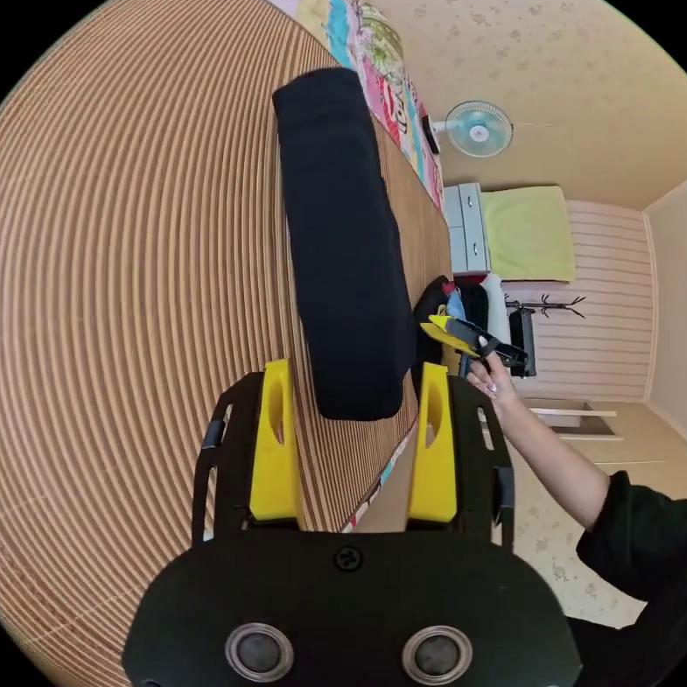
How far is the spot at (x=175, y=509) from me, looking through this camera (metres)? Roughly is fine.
Somewhere near 0.13 metres.
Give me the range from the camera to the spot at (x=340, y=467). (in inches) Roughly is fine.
12 inches or so.
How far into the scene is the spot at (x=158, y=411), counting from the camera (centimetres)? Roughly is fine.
That's 13 centimetres.
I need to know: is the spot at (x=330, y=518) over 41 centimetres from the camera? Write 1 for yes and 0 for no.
0
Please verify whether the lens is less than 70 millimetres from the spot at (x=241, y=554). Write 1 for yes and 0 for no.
1
